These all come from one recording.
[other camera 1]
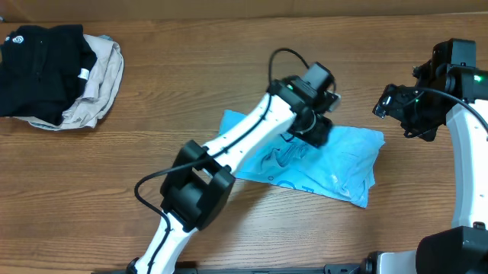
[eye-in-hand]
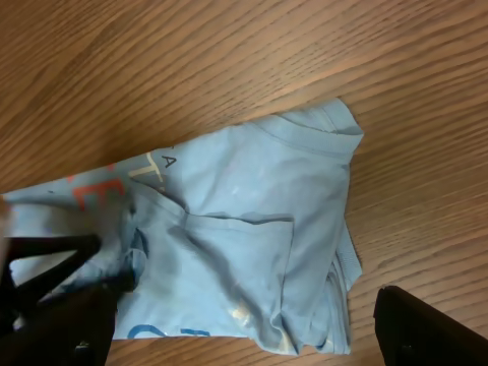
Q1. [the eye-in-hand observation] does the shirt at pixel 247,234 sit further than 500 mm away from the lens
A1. Nope.

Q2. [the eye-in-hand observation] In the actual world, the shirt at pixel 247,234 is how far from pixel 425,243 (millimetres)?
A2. 147 mm.

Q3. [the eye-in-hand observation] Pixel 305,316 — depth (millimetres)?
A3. 284 mm.

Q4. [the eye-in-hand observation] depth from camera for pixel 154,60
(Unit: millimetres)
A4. 285 mm.

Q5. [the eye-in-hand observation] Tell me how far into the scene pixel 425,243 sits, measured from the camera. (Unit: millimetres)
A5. 270 mm.

